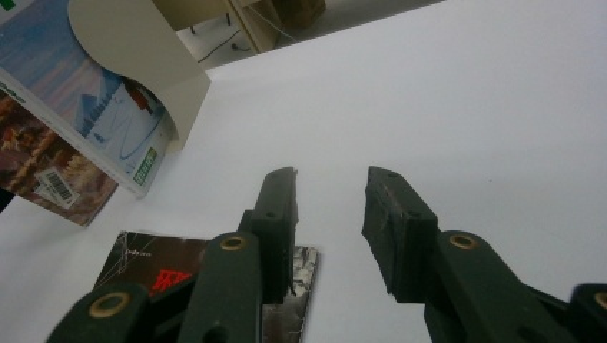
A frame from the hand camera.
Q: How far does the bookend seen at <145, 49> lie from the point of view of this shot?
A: Roughly 34.5cm.
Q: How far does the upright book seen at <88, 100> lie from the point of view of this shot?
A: Roughly 28.6cm.
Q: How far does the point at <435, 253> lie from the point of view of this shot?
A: Roughly 7.0cm.
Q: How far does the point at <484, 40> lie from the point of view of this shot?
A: Roughly 28.8cm.
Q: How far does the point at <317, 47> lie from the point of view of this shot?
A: Roughly 39.7cm.
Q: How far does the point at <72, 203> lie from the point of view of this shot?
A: Roughly 34.4cm.
